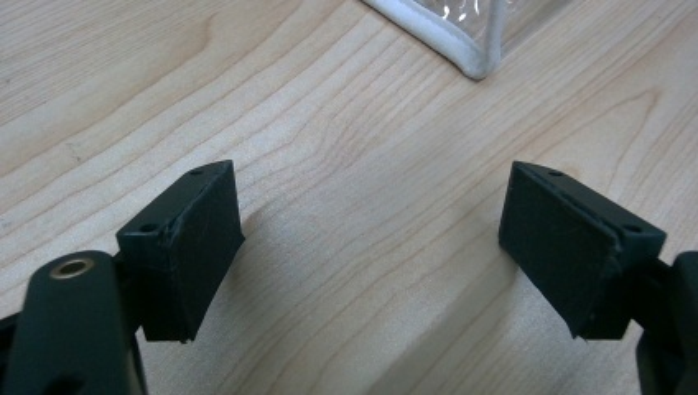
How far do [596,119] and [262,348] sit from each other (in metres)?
0.133

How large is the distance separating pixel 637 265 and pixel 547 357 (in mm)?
43

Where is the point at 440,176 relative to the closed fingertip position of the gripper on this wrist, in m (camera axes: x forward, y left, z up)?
(0.007, -0.025, 0.002)

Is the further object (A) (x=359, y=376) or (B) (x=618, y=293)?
(A) (x=359, y=376)

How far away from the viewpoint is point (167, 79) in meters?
0.128

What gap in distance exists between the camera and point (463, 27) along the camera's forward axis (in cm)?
14.1

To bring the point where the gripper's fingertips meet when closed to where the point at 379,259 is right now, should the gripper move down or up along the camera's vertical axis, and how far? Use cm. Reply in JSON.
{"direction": "down", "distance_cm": 2.2}

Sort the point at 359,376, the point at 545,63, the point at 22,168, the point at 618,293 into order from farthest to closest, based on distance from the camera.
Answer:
the point at 545,63 > the point at 22,168 > the point at 359,376 > the point at 618,293

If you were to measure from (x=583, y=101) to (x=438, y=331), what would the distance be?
9.9 centimetres

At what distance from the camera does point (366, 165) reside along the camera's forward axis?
116 mm

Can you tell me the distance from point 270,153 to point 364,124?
0.109ft

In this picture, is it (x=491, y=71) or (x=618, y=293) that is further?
(x=491, y=71)

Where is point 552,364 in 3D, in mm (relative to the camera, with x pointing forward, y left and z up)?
(93, -53, -44)

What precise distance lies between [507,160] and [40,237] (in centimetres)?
14.6

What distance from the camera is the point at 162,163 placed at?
0.376ft

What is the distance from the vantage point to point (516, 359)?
9.3 centimetres

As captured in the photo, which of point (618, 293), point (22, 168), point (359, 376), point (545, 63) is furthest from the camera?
point (545, 63)

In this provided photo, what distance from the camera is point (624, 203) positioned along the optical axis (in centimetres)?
11.3

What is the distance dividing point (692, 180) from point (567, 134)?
41 mm

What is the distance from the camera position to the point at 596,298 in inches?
2.63

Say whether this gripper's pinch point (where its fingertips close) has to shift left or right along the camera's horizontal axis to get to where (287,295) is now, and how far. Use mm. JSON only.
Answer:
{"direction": "left", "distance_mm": 22}

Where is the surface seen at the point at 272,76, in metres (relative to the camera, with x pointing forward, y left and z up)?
(0.130, 0.028, 0.044)

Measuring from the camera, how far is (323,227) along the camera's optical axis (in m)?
0.107

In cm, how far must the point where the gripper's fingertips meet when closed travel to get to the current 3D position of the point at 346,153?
1.5

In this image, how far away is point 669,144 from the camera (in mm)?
122

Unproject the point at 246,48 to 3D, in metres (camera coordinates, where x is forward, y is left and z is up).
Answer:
(0.135, 0.039, 0.057)
